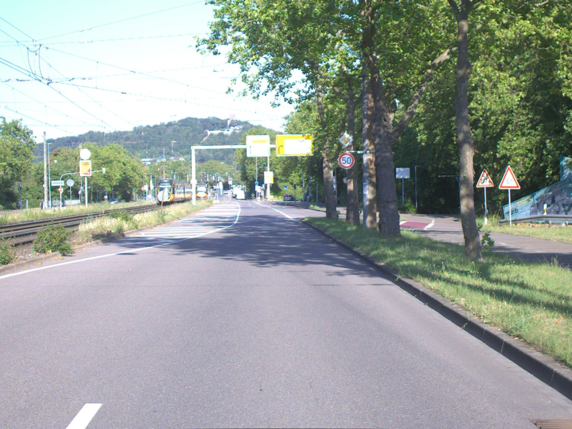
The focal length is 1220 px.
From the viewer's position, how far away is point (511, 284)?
1802 cm

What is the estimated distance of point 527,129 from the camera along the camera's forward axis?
6973 centimetres

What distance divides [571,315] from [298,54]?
130 ft

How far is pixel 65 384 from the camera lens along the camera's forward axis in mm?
9806

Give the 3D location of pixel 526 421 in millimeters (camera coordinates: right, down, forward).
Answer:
(1654, 1413, 8449)

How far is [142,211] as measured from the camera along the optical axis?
4823cm

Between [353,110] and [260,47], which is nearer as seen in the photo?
[260,47]

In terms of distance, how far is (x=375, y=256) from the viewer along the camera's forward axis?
2781 cm

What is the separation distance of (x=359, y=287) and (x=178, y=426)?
39.9ft

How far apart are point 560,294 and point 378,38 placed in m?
19.6

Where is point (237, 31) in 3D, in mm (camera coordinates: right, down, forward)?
(-1926, -7220, 48525)

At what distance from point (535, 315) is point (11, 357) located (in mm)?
5471

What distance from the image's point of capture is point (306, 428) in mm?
8113

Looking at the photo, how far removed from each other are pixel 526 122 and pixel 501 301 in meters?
56.2

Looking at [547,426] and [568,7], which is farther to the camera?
[568,7]

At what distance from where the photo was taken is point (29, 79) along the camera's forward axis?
45.7 m

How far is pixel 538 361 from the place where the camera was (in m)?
10.7

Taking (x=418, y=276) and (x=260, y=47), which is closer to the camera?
(x=418, y=276)

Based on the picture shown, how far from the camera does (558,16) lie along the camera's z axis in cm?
3652

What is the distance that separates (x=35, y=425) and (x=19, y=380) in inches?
74.7

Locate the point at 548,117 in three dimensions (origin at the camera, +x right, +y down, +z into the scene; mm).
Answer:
(14635, -5368, 68365)

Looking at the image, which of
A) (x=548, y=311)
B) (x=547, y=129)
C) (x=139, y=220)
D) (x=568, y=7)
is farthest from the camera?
(x=547, y=129)

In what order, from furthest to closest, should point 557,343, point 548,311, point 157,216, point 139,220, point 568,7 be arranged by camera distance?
1. point 157,216
2. point 139,220
3. point 568,7
4. point 548,311
5. point 557,343
